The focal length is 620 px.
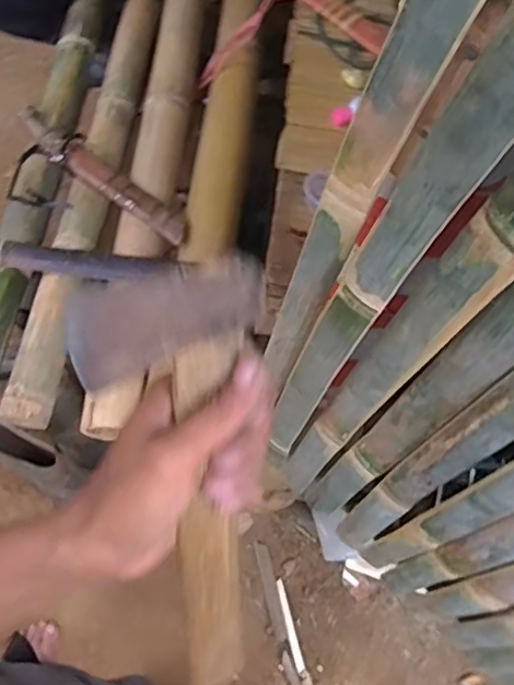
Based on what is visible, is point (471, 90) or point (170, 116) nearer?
point (471, 90)

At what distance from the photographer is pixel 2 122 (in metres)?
1.72

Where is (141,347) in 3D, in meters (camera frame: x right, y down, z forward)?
(-0.048, 0.002, 0.261)

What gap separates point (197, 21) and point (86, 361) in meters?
1.19

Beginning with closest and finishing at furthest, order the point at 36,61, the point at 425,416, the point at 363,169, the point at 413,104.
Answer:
the point at 413,104, the point at 363,169, the point at 425,416, the point at 36,61

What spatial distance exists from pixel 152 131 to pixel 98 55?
1.022ft

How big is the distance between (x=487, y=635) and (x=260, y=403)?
0.48 meters

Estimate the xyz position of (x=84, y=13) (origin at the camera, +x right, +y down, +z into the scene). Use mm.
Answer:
(-339, -648, 1172)

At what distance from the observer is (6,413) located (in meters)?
0.88

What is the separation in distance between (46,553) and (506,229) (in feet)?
0.85

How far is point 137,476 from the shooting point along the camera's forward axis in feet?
0.91

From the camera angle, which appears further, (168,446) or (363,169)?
(363,169)

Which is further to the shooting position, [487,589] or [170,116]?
[170,116]

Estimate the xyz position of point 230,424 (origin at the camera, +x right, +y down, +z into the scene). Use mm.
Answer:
(-12, 37, 286)

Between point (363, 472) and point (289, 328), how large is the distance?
19.0cm

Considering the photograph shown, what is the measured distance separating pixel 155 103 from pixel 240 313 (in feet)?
3.07

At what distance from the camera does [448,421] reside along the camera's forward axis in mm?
454

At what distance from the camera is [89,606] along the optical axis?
128.8 cm

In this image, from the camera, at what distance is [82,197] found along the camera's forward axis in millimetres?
994

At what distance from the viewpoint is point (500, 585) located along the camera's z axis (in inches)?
22.01

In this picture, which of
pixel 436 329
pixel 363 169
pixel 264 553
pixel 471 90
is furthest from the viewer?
pixel 264 553

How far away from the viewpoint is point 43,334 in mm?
899

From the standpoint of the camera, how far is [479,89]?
25.1cm
